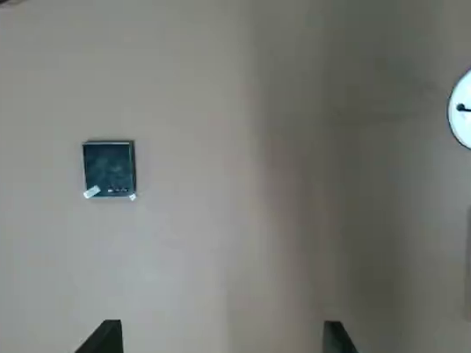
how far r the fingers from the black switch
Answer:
Distance is 0.437 meters.
